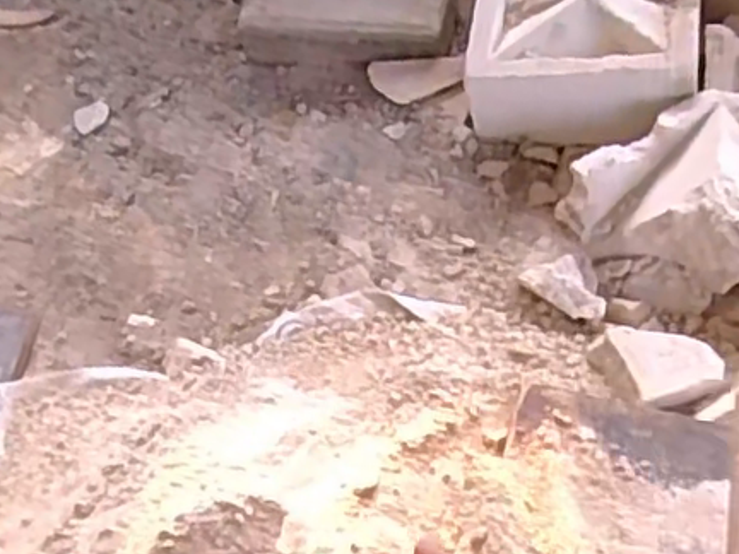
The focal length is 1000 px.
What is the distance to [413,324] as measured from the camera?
2.646 ft

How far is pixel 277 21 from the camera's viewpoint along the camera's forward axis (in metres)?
1.021

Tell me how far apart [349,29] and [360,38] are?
15 millimetres

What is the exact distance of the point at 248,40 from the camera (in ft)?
3.396

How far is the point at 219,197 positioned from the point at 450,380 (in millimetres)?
334

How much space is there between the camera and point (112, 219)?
0.959 meters

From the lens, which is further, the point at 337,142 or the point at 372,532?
the point at 337,142

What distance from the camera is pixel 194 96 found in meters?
1.049

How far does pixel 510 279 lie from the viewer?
0.845 m

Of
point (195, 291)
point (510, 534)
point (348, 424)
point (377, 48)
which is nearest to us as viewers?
point (510, 534)

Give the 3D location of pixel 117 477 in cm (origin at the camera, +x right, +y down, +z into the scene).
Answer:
(-18.0, 14.4, 72.1)

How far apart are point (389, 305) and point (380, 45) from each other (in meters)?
0.316

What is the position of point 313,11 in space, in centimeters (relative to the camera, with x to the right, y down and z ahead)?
(-5.6, -27.1, 101.9)

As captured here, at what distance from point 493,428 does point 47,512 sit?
0.328 metres

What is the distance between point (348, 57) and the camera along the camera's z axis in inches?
40.42

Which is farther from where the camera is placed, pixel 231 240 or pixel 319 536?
pixel 231 240

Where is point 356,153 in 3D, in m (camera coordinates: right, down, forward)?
(-0.012, -0.120, 0.969)

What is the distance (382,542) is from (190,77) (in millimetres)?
602

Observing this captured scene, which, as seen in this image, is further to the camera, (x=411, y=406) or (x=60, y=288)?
(x=60, y=288)

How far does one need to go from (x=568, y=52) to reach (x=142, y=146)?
17.03 inches

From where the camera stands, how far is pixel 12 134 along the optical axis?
1.062 meters

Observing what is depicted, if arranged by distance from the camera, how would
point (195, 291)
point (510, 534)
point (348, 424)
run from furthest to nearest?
point (195, 291) → point (348, 424) → point (510, 534)

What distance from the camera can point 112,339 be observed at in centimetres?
87.7
